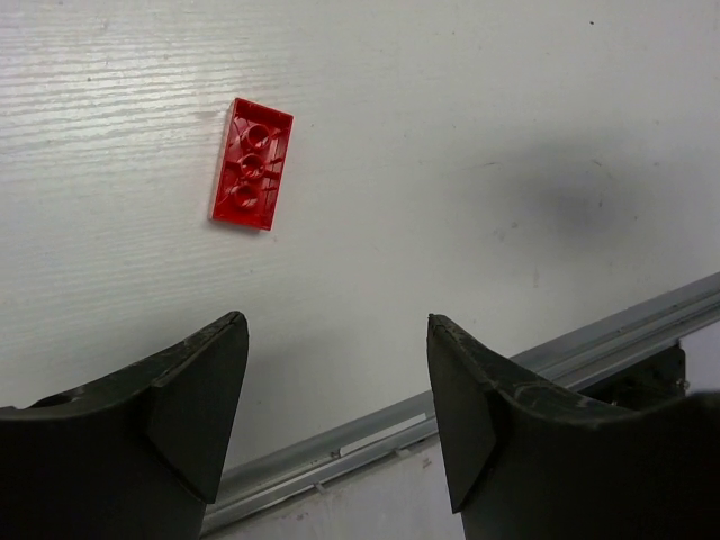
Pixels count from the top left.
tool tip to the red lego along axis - 0.126 metres
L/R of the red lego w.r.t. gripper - left
